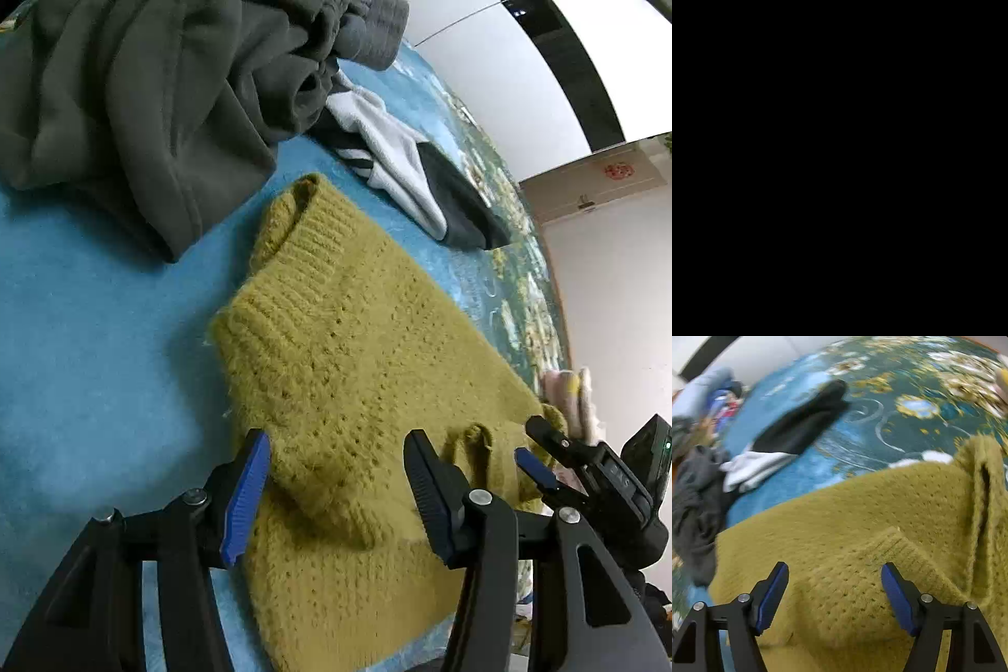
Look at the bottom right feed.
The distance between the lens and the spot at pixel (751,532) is 21cm.
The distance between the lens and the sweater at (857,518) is 16cm.
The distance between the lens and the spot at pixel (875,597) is 10cm.
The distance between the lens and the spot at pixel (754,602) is 7cm.
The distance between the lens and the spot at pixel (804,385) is 49cm.
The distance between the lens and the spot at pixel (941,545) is 12cm.
